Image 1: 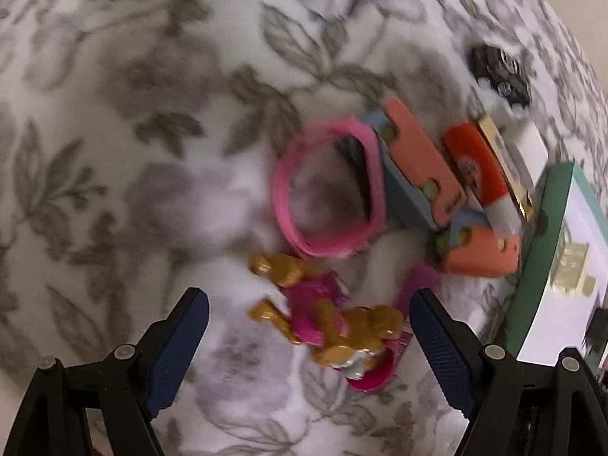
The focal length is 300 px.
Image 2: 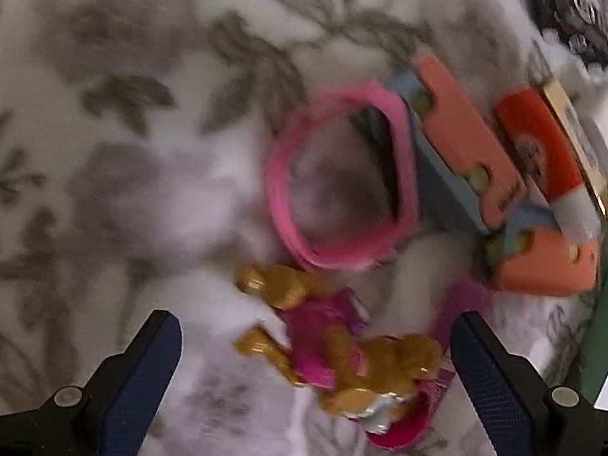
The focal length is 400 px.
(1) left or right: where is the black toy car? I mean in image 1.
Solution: Right.
